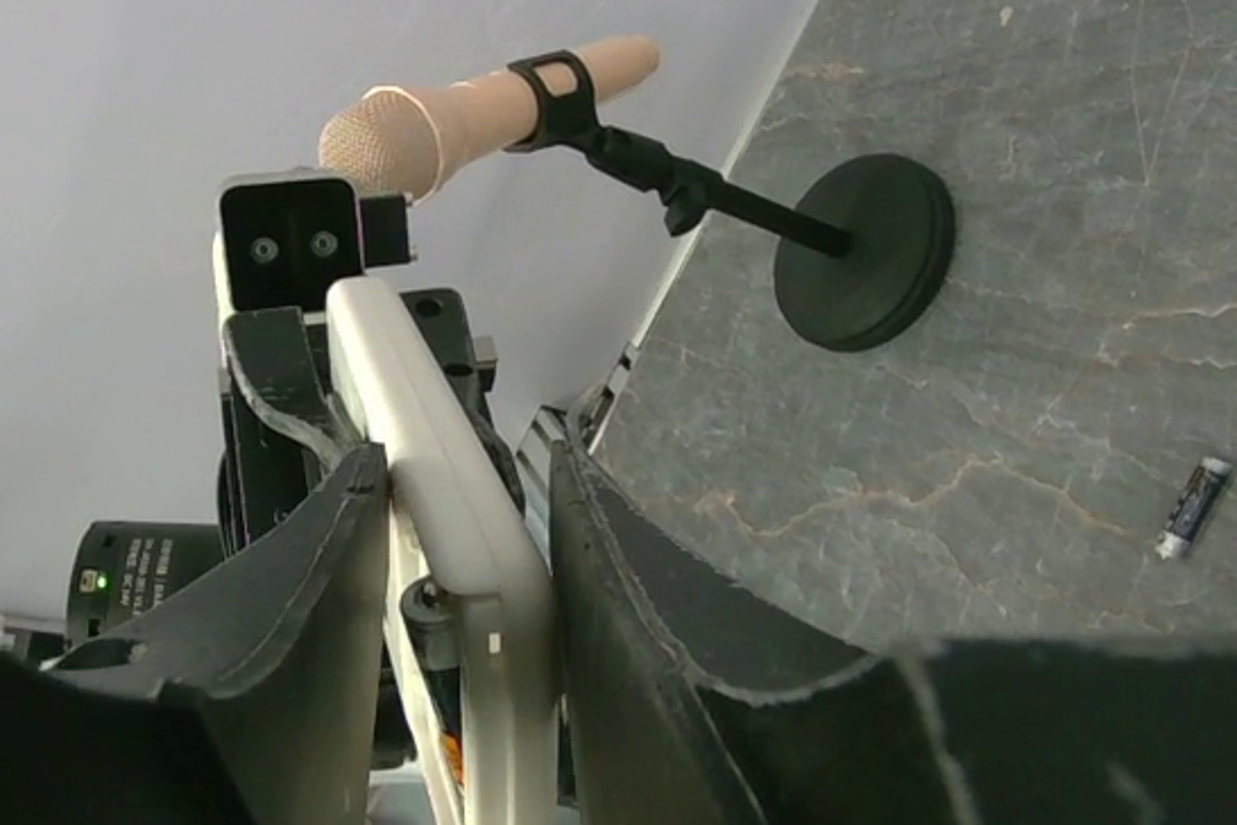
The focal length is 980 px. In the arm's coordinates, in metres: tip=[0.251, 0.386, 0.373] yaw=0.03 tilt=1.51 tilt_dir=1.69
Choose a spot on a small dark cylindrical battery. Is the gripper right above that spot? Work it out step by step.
Small dark cylindrical battery: at (1206, 486)
Where the gripper would land: (468, 464)
Error right in the picture ≈ -0.025 m (measured in the arm's xy plane; from this camera angle, the point appears right of the landing spot)
Error up in the picture ≈ 0.092 m (measured in the arm's xy plane; from this camera angle, the point appears below the landing spot)
Picture right, in the arm's axes = (cos(yaw), sin(yaw)) = (cos(0.03), sin(0.03)) = (1.000, 0.030)
Picture up, in the arm's axes = (-sin(yaw), cos(yaw)) = (-0.030, 1.000)
Move = error right × picture right + error up × picture up = -0.025 × (1.000, 0.030) + 0.092 × (-0.030, 1.000) = (-0.028, 0.091) m
Goal = tip + move = (0.251, 0.386) + (-0.028, 0.091) = (0.223, 0.477) m
Distance to move = √((-0.028)² + 0.091²) = 0.095 m
Lined up (within 0.02 m)? 0.095 ≥ 0.02, so no
